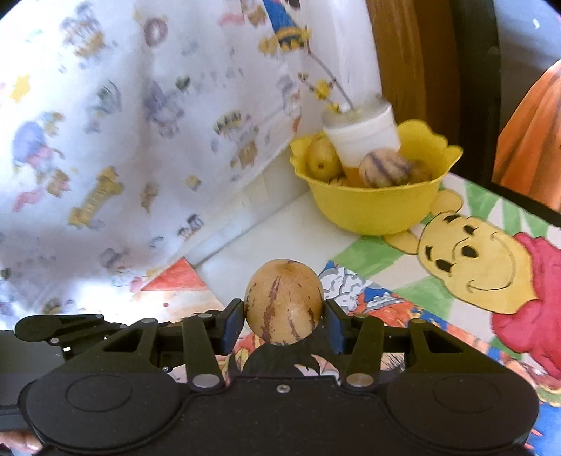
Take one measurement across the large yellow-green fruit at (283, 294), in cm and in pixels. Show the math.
True span ≈ 4.4 cm
Opposite edges: (279, 344), (287, 259)
Span in the image = sqrt((287 - 279)^2 + (344 - 259)^2) = 85 px
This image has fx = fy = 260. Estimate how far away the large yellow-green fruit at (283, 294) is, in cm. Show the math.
Distance = focal length * true span / span in the image = 260 * 4.4 / 85 = 13.5 cm
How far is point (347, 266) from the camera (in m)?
0.294
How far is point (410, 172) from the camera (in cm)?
22.3
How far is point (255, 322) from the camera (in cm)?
12.7
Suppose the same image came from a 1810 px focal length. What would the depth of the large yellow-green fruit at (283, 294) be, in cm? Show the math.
Distance = focal length * true span / span in the image = 1810 * 4.4 / 85 = 93.7 cm
